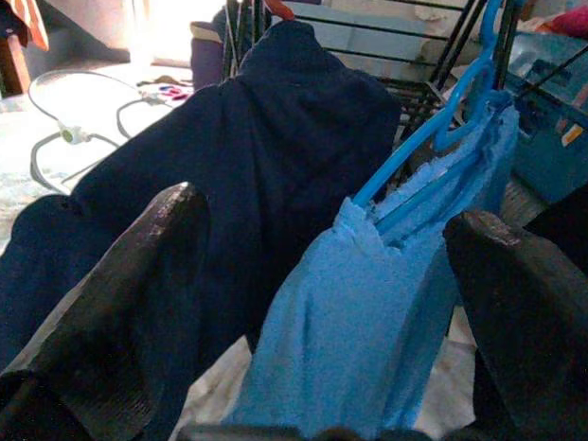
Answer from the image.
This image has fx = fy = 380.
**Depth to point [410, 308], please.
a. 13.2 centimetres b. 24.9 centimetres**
b.

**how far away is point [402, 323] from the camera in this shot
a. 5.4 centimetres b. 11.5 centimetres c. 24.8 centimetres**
c.

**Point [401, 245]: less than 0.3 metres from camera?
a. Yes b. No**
a.

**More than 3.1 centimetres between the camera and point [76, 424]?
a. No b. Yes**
b.

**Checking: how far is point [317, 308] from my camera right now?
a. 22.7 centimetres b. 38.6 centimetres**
a.

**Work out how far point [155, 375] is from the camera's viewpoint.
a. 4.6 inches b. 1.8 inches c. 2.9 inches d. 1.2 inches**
c.

